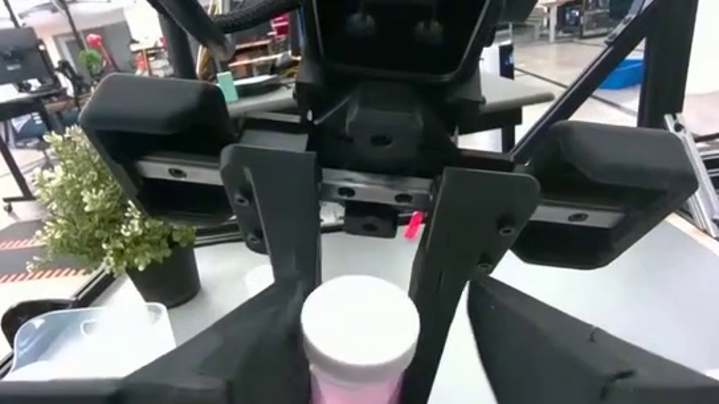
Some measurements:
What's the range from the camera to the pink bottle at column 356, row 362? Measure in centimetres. It's roughly 8.3 centimetres from the lens.
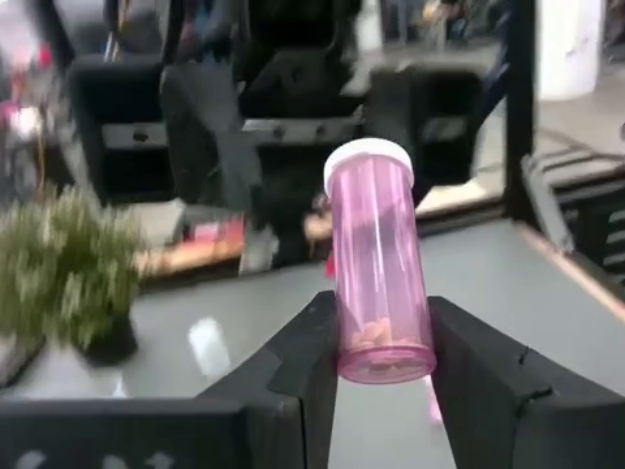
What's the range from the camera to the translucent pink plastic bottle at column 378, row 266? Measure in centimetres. It's roughly 9.9 centimetres from the lens.
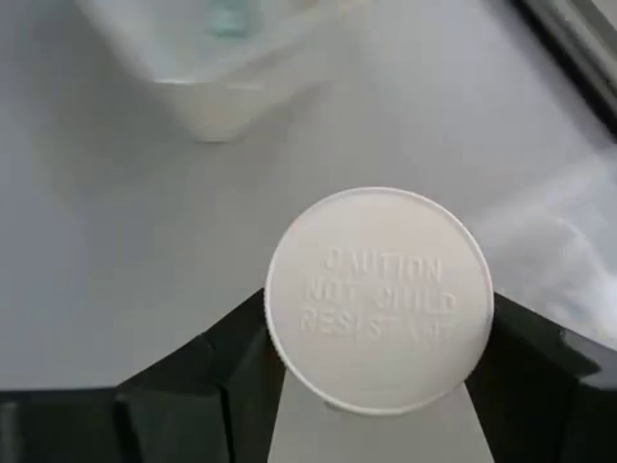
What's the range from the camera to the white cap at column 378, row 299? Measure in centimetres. It's roughly 7.6 centimetres from the lens.
